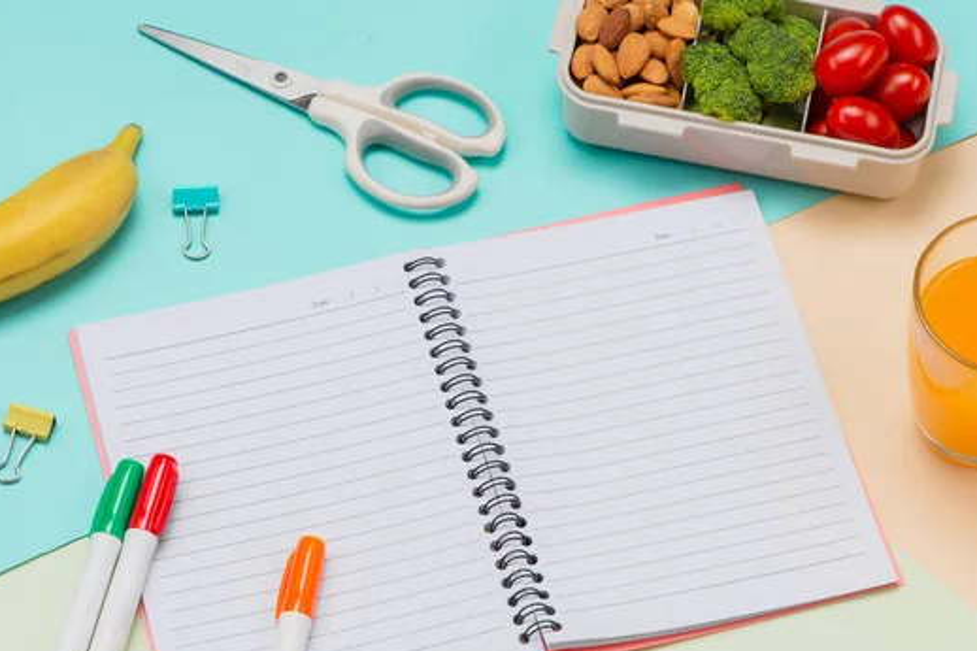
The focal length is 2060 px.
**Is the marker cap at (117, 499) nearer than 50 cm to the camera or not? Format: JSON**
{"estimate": false}

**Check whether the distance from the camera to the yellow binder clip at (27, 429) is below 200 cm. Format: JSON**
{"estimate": true}

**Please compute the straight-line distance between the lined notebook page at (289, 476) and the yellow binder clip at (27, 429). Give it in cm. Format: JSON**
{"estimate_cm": 10.9}

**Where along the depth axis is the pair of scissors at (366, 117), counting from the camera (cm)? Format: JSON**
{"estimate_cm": 87.9}

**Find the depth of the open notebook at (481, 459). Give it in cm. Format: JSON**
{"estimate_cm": 82.0}

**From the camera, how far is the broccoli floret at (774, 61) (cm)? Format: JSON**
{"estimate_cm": 84.1}

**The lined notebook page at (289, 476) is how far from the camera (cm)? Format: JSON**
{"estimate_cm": 81.9}

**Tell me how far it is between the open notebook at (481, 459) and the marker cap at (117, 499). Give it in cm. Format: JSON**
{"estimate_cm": 14.3}

